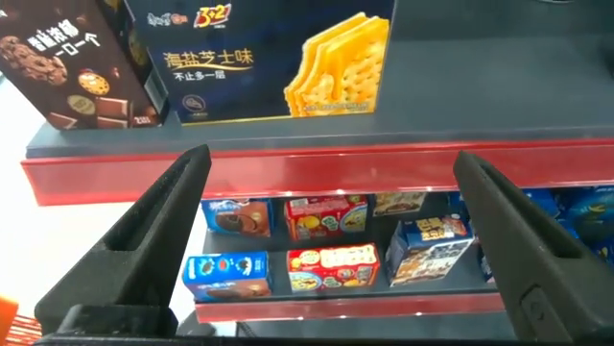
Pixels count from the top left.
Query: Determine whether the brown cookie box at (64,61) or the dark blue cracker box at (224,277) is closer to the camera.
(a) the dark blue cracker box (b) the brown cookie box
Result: (b) the brown cookie box
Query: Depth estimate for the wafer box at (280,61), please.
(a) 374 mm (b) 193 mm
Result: (b) 193 mm
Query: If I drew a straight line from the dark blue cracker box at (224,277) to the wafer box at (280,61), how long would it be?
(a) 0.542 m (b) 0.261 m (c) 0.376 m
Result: (c) 0.376 m
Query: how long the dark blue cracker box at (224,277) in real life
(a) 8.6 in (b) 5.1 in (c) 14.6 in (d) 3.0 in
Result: (b) 5.1 in
